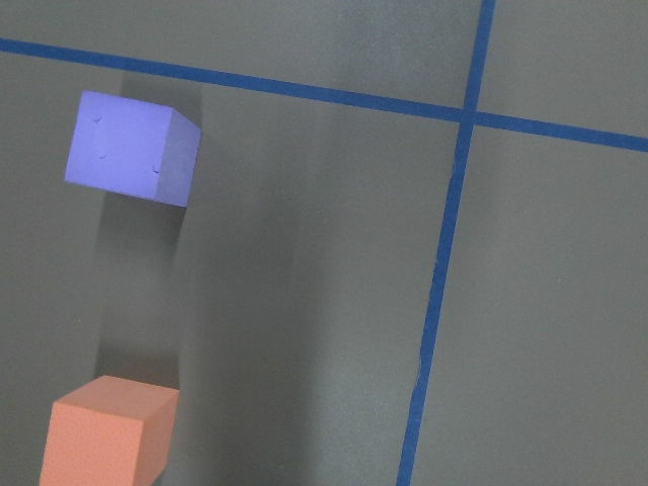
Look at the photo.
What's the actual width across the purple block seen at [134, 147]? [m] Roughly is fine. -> 0.08 metres
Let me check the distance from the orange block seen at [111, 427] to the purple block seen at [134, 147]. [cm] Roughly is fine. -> 18 centimetres
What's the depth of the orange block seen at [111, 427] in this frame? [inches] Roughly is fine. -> 12 inches
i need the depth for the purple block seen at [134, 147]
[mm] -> 297 millimetres
